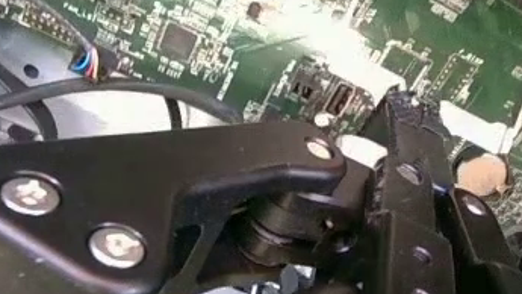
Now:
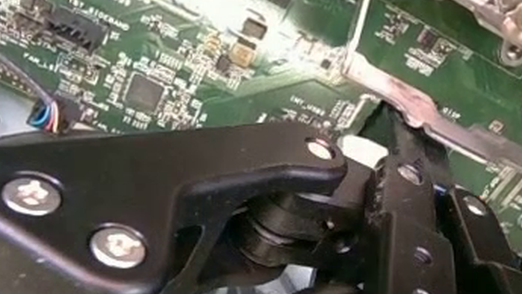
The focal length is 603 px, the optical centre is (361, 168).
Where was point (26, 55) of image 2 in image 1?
[66, 5]
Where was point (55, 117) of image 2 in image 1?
[95, 63]
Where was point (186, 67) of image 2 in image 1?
[218, 15]
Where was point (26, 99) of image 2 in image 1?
[65, 48]
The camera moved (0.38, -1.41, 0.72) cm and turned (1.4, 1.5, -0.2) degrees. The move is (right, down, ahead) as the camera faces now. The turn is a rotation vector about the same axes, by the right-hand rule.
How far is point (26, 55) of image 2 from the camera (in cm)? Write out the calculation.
Same point in image 1: (66, 5)
Lens distortion: small
Corrected for the turn = (66, 5) rotated by (-1.4, -1.5, 0.2) degrees = (49, 18)
Parallax in y = 18 - 55 = -37 px
Pixels from centre = 18 - 168 = -150 px
Depth = (focal length × move down - pixels from centre × move ahead) / parallax = (603 × (-1.41) - (-150) × 0.72) / (-37) = (-850.23 - (-108)) / (-37) = -742.23 / (-37) = 20.1 cm
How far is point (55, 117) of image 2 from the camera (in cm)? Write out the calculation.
Same point in image 1: (95, 63)
Lens distortion: small
Corrected for the turn = (95, 63) rotated by (-1.4, -1.5, 0.2) degrees = (77, 76)
Parallax in y = 76 - 117 = -41 px
Pixels from centre = 76 - 168 = -92 px
Depth = (focal length × move down - pixels from centre × move ahead) / parallax = (603 × (-1.41) - (-92) × 0.72) / (-41) = (-850.23 - (-66.24)) / (-41) = -783.99 / (-41) = 19.1 cm
